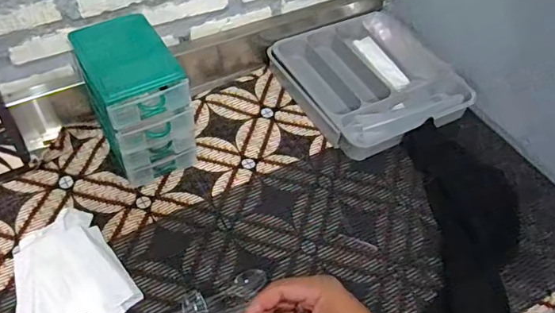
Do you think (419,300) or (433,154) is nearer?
(419,300)

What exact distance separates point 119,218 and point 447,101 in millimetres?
669

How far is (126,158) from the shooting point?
757 mm

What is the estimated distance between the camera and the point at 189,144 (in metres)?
0.821

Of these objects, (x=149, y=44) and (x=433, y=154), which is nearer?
(x=149, y=44)

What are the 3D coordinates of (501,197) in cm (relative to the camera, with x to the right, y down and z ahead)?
(41.2, 7.7, 85.7)

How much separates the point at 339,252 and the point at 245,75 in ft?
1.516

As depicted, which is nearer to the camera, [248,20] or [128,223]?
[128,223]

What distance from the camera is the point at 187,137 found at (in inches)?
31.99

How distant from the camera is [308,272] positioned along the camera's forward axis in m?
0.743

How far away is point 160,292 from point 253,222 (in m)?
0.197

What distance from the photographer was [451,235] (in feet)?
2.635

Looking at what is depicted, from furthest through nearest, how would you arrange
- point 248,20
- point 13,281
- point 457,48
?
point 457,48, point 248,20, point 13,281

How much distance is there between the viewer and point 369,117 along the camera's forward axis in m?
0.925

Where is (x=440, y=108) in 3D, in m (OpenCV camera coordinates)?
(0.325, -0.094, 0.941)

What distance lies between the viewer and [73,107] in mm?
899

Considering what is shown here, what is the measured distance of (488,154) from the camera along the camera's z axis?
0.928 meters

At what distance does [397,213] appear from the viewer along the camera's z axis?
83.4 cm

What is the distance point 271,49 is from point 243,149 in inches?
9.76

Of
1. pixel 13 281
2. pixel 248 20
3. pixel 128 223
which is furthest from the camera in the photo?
pixel 248 20

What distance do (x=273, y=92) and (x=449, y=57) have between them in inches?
18.20

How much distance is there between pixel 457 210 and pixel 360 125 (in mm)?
237

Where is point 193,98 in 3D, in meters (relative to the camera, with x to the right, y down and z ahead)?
(-0.178, -0.120, 0.984)
